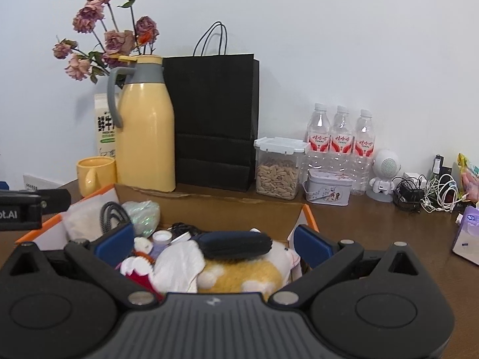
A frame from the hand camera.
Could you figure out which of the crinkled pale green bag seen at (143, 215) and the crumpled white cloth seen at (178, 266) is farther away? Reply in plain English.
Between the crinkled pale green bag seen at (143, 215) and the crumpled white cloth seen at (178, 266), the more distant from the lens is the crinkled pale green bag.
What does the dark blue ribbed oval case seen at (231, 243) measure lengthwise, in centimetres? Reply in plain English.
Measured end to end, the dark blue ribbed oval case seen at (231, 243) is approximately 7.7 cm.
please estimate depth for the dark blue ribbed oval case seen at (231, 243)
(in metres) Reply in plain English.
Looking through the camera, the dark blue ribbed oval case seen at (231, 243) is about 0.238 m away.
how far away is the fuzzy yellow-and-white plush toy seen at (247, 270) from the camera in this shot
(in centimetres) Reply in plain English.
The range from the camera to the fuzzy yellow-and-white plush toy seen at (247, 270) is 23.2 cm.
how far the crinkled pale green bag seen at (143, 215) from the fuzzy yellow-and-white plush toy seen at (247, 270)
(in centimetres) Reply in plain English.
The Euclidean distance from the crinkled pale green bag seen at (143, 215) to the fuzzy yellow-and-white plush toy seen at (247, 270) measures 19.2 cm.
